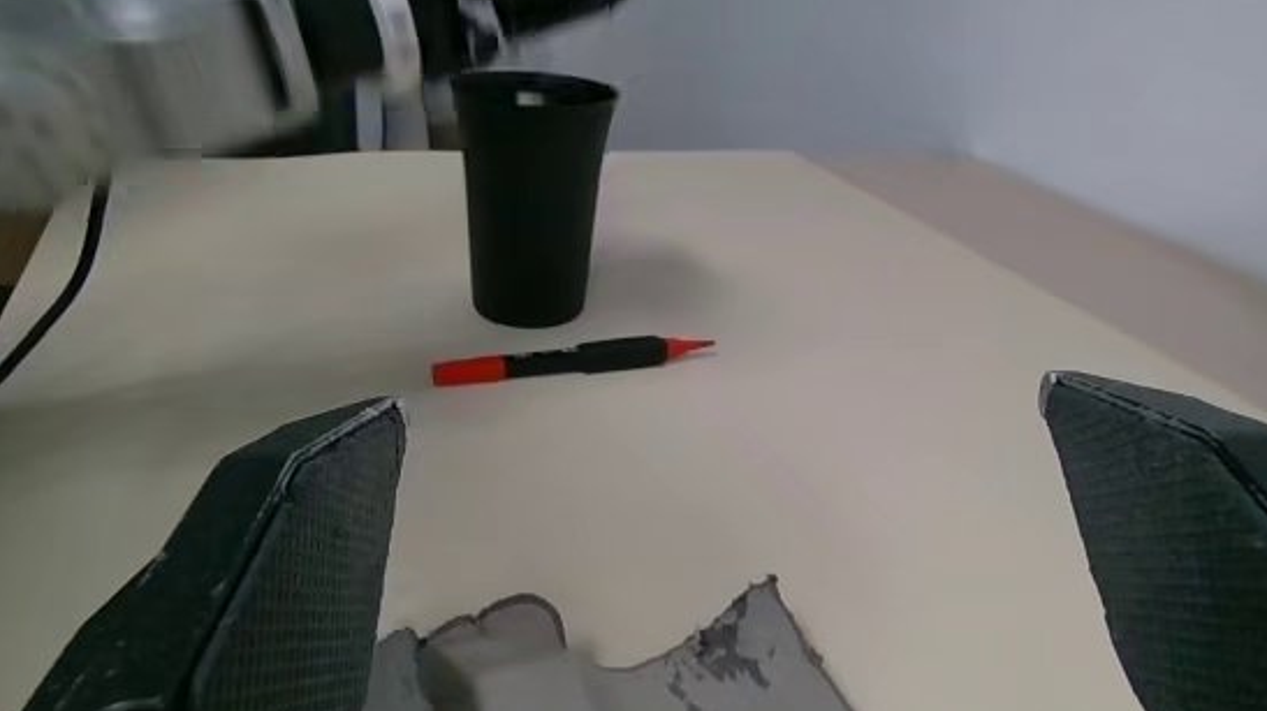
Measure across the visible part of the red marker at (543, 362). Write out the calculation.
Real size ≈ 14.2 cm
Edge pixels: (433, 375), (712, 344)
Apparent size = √((712 − 433)² + (375 − 344)²) = 281 px
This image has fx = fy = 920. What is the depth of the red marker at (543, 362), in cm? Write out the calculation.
Depth = focal length × real size ÷ apparent size = 920 × 14.2 ÷ 281 = 46.5 cm
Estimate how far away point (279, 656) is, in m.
0.067
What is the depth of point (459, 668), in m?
0.247
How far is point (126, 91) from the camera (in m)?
0.295
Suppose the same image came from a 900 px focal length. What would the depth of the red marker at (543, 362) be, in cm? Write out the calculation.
Depth = focal length × real size ÷ apparent size = 900 × 14.2 ÷ 281 = 45.5 cm
